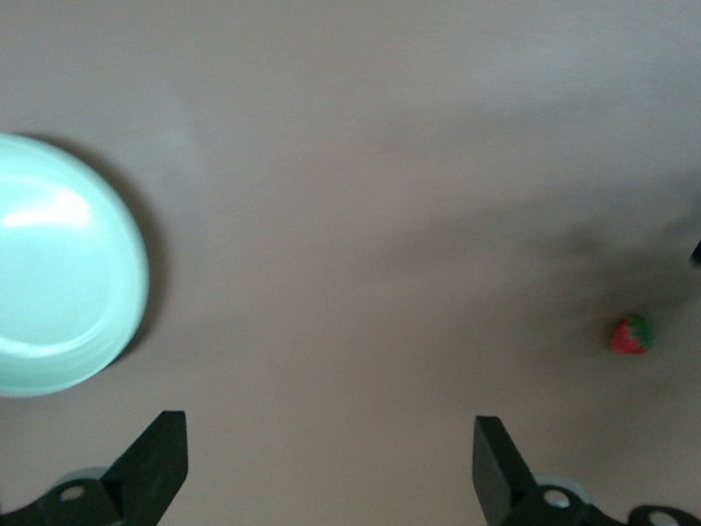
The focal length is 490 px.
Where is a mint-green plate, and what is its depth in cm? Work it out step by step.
Pixel: (50, 262)
Edge pixels: (51, 146), (51, 391)
Size in pixels = 391 - 146 = 245 px
True size ≈ 19.1 cm
Depth = focal length × true size / size in pixels = 490 × 19.1 / 245 = 38.2 cm
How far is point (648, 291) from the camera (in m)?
0.421
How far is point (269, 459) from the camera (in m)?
0.436
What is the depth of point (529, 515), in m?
0.099
